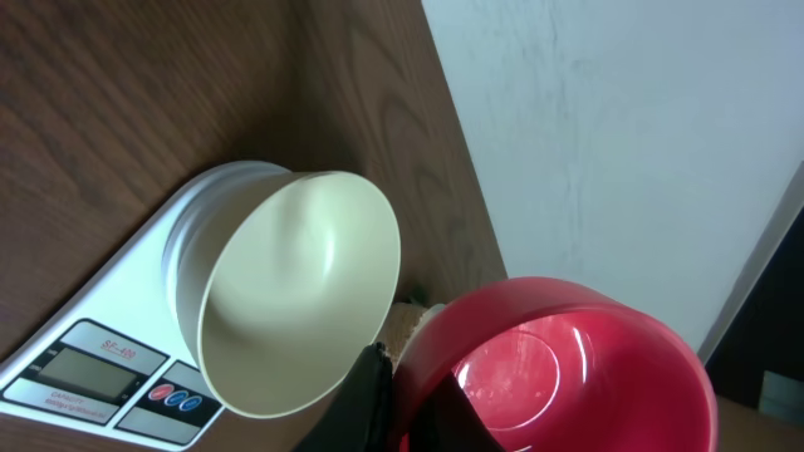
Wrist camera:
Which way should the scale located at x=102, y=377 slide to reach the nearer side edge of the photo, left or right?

left

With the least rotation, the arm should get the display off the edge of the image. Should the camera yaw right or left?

right

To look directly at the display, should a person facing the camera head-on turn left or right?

right

